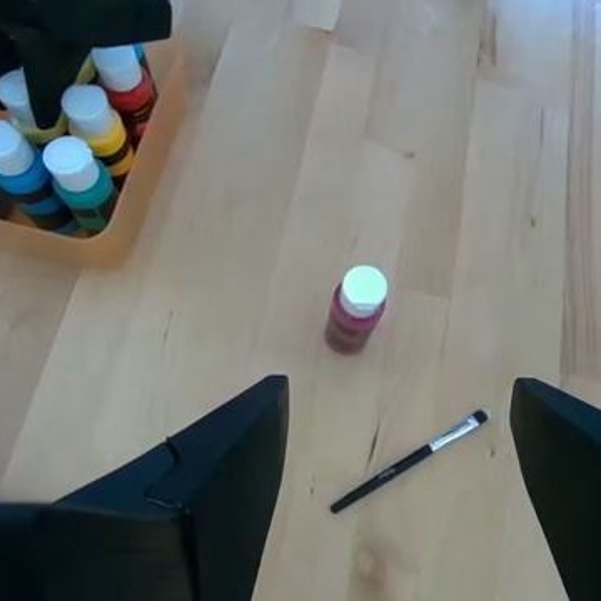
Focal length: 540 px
### If you guide a person sharing the camera's view toward the yellow bottle at column 97, row 126 by clock directions, with 12 straight ahead, is it closer to 9 o'clock or 3 o'clock?
9 o'clock

### Claim one: the white cap at column 364, row 289 sits left of the yellow bottle at column 97, row 126. Claim two: the white cap at column 364, row 289 sits right of the yellow bottle at column 97, row 126. Which claim is false, the second claim or the first claim?
The first claim

